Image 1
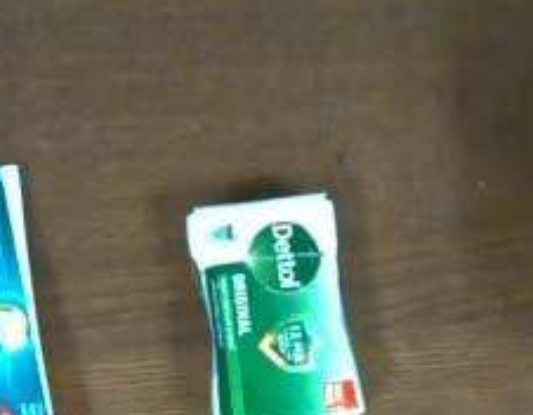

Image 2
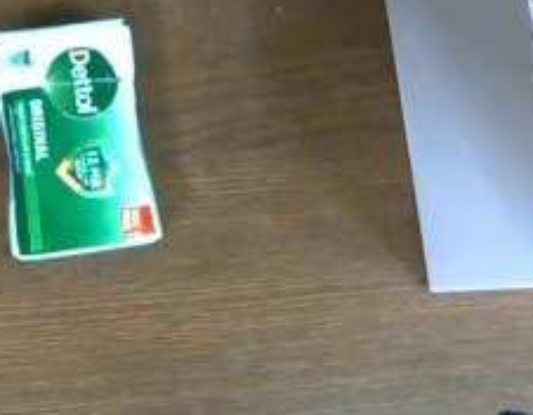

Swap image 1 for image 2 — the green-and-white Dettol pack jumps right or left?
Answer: left
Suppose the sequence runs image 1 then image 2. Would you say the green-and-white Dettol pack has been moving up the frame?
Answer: yes
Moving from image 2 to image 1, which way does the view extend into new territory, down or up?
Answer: up
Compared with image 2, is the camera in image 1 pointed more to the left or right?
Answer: left
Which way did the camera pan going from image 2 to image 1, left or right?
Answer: left
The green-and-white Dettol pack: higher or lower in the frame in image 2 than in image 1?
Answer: higher
